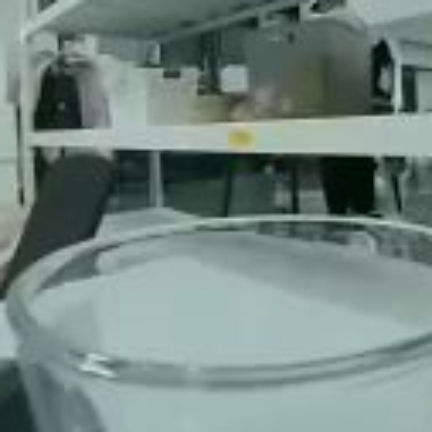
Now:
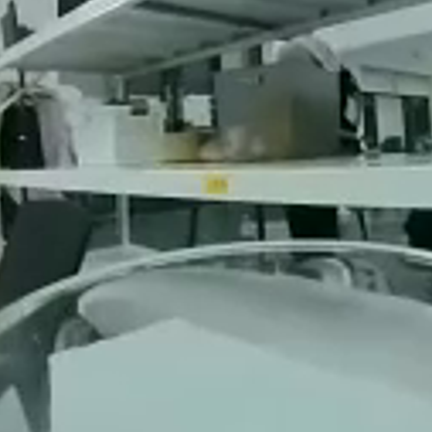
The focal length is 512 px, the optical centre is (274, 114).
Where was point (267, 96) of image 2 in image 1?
[296, 56]
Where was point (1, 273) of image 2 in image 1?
[29, 228]
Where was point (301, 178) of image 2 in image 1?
[321, 130]
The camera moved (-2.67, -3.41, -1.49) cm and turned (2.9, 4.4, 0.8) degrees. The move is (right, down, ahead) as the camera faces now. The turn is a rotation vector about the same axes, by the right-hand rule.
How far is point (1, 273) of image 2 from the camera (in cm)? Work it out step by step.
Same point in image 1: (29, 228)
Lens distortion: too large to triangulate
Depth ~ 105.3 cm
